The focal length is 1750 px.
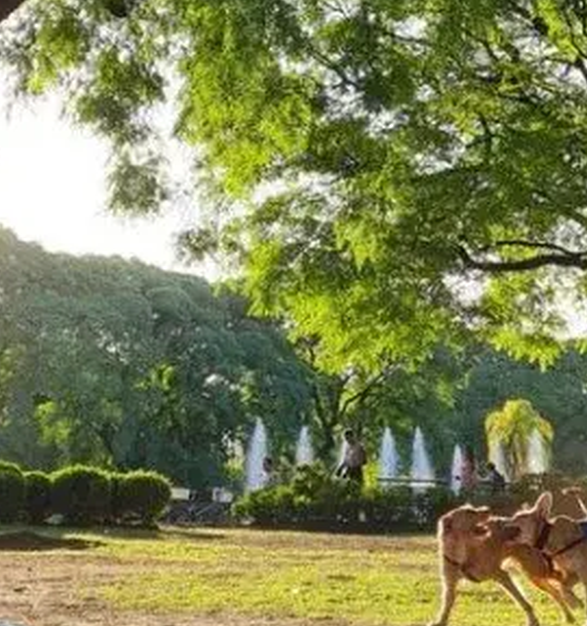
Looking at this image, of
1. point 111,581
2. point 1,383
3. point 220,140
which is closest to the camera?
point 111,581

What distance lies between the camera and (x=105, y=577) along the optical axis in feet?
55.4

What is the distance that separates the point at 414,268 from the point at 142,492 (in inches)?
247

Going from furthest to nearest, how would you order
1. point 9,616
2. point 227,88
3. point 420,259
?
point 420,259
point 227,88
point 9,616

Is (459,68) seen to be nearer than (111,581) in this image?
No

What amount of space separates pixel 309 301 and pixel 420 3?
17.0 meters

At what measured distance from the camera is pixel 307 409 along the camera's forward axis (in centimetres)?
5868

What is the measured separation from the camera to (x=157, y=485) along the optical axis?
3159 cm

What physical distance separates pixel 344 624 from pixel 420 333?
19991 millimetres

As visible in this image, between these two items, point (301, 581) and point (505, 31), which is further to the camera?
point (505, 31)

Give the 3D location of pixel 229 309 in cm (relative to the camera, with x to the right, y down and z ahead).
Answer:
(-224, -13, 6176)

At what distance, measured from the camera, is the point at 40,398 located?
5644cm

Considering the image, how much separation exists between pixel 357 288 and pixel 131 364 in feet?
89.2

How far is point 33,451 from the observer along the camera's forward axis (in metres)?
56.3

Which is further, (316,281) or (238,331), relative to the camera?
(238,331)

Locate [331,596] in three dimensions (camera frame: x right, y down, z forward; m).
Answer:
(0.32, 2.36, 14.89)

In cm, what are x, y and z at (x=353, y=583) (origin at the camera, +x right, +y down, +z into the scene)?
(56, 250, 1655)

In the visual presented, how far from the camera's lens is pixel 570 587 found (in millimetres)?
12147

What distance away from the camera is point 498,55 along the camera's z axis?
97.9ft

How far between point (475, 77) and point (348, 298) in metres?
4.49

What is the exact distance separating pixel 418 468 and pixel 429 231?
3539cm

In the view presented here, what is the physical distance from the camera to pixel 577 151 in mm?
27195

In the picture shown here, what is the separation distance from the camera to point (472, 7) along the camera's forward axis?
17198 mm
